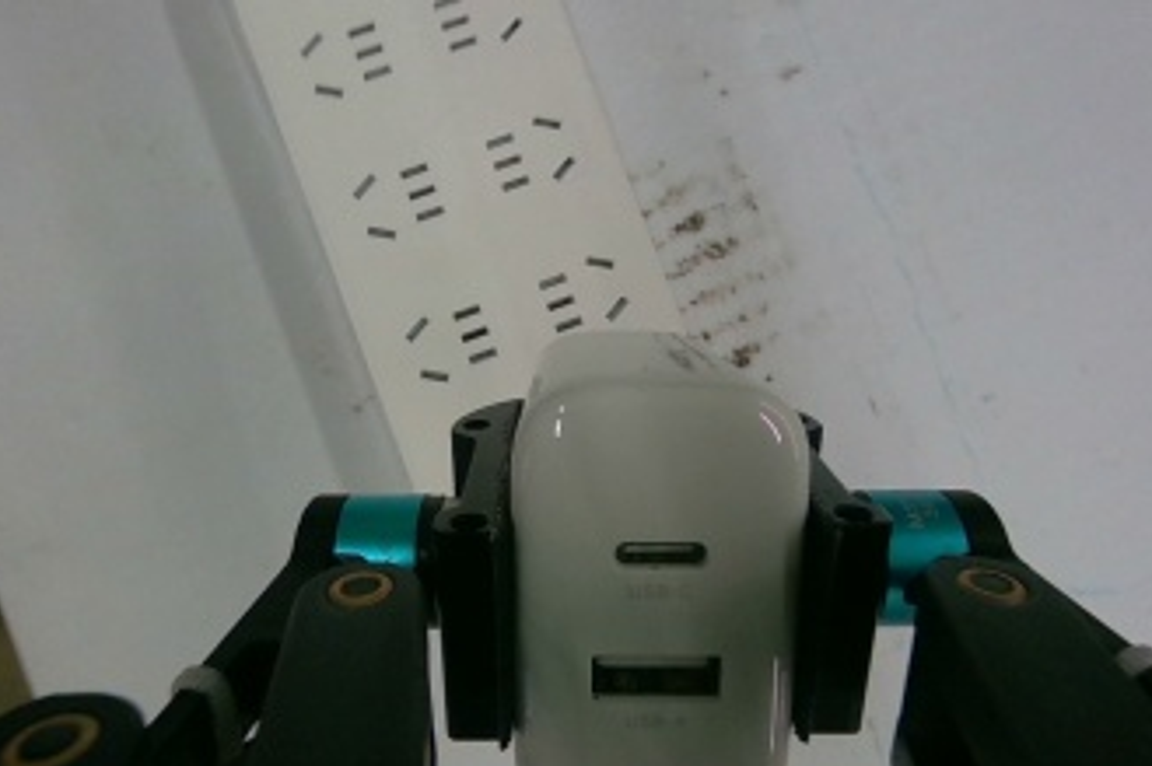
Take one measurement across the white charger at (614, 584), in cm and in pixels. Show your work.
Actual size ≈ 3.0 cm
Edges: (516, 584), (793, 584)
Size in the image = 793 - 516 = 277 px
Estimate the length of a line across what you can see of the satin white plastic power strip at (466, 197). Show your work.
Actual size ≈ 8.5 cm
Edges: (327, 251), (611, 143)
Size in the image = √((611 - 327)² + (251 - 143)²) = 304 px
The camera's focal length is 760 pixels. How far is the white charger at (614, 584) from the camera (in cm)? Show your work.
Distance = focal length · actual size / size in the image = 760 · 3.0 / 277 = 8.2 cm
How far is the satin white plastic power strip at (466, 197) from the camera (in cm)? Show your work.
Distance = focal length · actual size / size in the image = 760 · 8.5 / 304 = 21.2 cm
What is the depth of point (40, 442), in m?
0.230
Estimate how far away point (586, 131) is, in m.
0.213
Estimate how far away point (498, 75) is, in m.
0.212
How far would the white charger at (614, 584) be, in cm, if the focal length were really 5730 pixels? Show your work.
Distance = focal length · actual size / size in the image = 5730 · 3.0 / 277 = 62.1 cm
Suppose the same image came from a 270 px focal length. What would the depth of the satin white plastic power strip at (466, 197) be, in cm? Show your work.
Distance = focal length · actual size / size in the image = 270 · 8.5 / 304 = 7.5 cm
